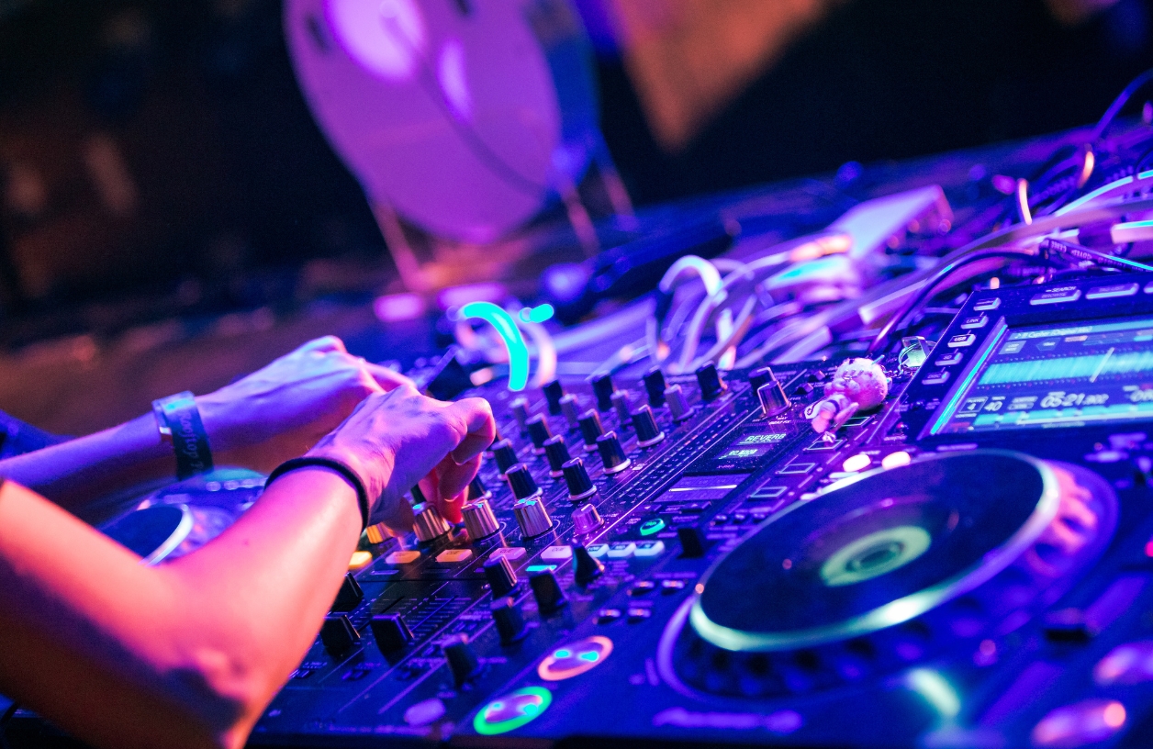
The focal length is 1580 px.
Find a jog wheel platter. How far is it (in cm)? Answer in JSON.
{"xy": [890, 572], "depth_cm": 62.1}
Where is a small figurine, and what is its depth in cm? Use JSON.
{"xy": [849, 396], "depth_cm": 79.7}
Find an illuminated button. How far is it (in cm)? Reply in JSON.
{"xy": [1080, 724], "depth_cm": 53.8}
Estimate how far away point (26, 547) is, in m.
0.672
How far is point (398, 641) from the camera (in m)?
0.778
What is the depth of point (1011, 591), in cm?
59.4
